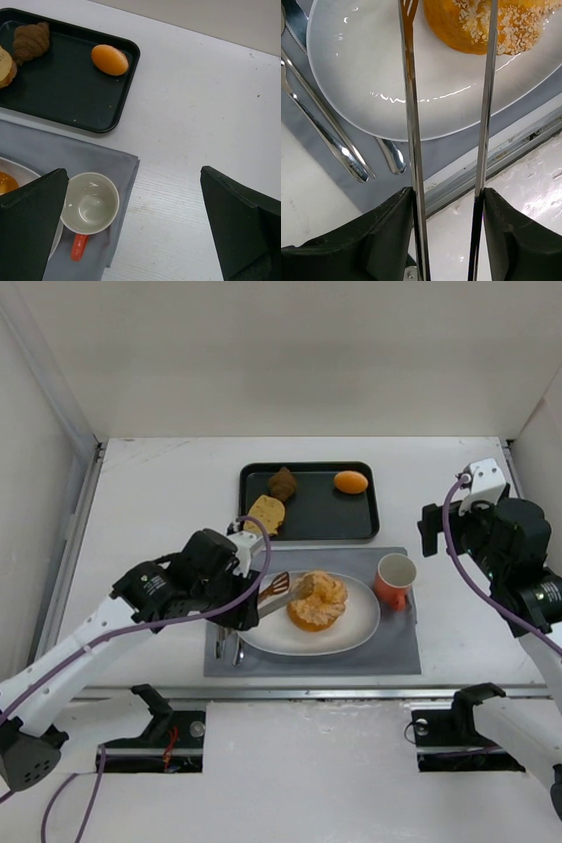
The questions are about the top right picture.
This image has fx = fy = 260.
Query: from the fingertips, is the white plate at <361, 80> under 0.3 metres away
(yes/no)
Result: Yes.
Query: How far into the scene is the bread at <455, 26>, counting from the camera?
Result: 0.218 metres.
Query: how far left-right is the bread at <455, 26> relative to the hand
Result: 0.005 metres right.
